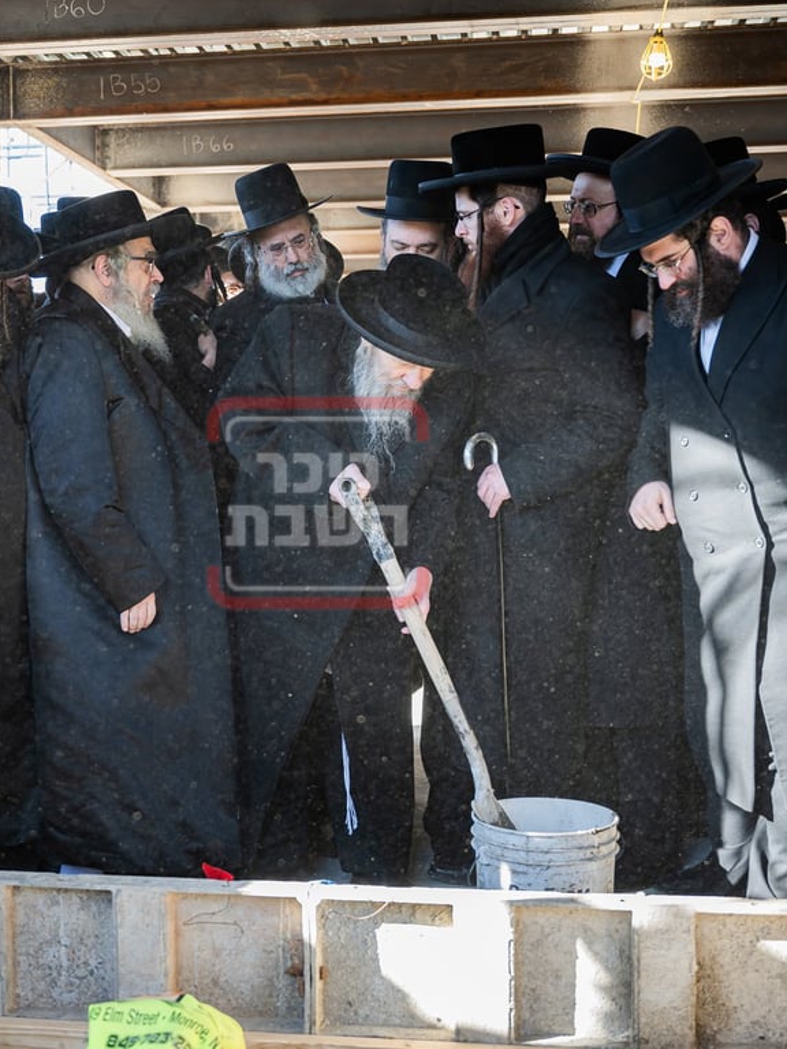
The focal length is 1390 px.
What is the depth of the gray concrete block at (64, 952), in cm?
368.6
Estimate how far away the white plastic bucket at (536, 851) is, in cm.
362.1
